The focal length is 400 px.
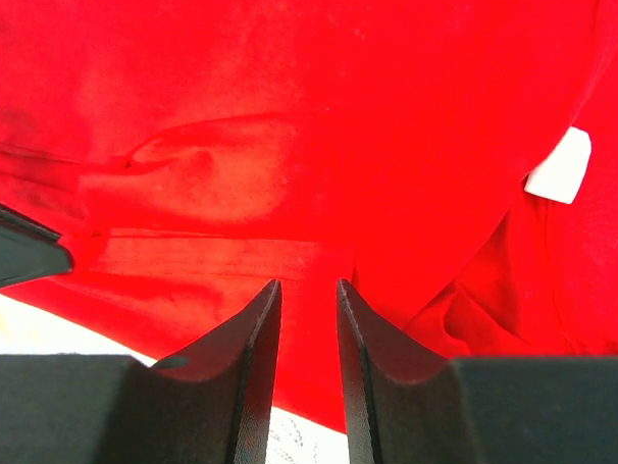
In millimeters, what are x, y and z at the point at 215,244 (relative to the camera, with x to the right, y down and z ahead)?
(-47, 6, 203)

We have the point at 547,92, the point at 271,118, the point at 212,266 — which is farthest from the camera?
the point at 212,266

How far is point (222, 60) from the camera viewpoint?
0.187 meters

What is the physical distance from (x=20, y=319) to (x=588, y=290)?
0.376 m

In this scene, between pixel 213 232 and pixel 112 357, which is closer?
pixel 112 357

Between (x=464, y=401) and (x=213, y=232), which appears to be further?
(x=213, y=232)

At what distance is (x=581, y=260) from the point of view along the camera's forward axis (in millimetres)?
149

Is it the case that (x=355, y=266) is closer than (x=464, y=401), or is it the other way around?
(x=464, y=401)

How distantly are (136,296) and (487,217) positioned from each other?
17.8 centimetres

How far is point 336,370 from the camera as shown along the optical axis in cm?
19.7

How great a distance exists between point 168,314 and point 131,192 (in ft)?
0.221

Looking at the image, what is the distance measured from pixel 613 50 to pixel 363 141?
8.8 cm

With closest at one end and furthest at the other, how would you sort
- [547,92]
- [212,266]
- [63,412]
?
[63,412] → [547,92] → [212,266]

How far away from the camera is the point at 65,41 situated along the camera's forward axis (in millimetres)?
231

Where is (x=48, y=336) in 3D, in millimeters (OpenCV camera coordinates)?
(-200, 80, 304)

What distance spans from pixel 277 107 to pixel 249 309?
105 millimetres

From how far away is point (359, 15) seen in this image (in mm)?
157

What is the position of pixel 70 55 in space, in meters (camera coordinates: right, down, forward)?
(-0.138, -0.102, 0.232)

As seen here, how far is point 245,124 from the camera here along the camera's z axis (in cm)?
18.6

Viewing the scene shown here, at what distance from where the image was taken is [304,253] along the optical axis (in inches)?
7.46

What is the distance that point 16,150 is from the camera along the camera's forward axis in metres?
0.266

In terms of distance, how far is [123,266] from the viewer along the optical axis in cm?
21.2
